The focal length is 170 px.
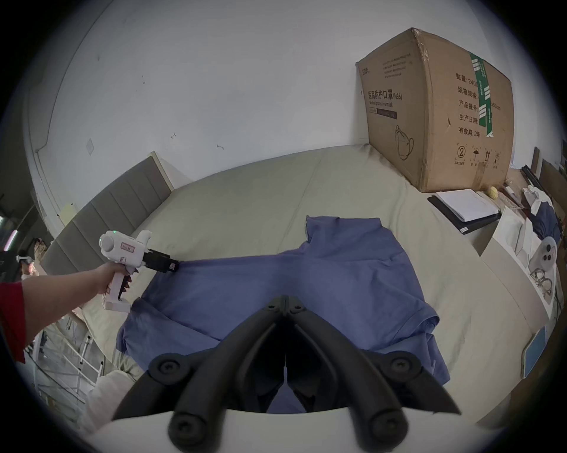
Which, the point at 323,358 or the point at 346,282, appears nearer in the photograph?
the point at 323,358

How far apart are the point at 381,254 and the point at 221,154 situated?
109.8 cm

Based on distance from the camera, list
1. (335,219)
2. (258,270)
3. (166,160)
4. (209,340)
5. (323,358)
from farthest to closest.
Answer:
(166,160), (335,219), (258,270), (209,340), (323,358)

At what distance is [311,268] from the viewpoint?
31.0cm

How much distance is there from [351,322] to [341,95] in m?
1.021

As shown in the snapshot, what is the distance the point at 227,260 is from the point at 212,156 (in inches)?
36.68

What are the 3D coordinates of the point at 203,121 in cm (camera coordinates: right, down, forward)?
(-51.5, -68.1, 87.0)

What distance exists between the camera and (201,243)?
1.548 feet

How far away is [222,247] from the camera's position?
43.0 centimetres

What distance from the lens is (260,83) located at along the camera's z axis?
0.707m

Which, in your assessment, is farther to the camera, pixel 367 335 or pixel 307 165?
pixel 307 165

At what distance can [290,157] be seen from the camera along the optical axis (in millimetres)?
896

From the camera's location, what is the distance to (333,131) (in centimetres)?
85.3

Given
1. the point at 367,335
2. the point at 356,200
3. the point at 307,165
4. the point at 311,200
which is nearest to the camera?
the point at 367,335

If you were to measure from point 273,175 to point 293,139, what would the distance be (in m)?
0.361

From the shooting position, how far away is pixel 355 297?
0.792 ft

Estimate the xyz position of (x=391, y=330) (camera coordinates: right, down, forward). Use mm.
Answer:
(153, 147, 176)

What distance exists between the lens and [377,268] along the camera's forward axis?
0.263 meters

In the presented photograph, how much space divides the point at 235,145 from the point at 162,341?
106.3 cm

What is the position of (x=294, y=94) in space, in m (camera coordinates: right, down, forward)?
(0.061, -0.729, 0.740)

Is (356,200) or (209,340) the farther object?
(356,200)

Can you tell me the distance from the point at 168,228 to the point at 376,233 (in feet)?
2.552

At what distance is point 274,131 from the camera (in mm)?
897
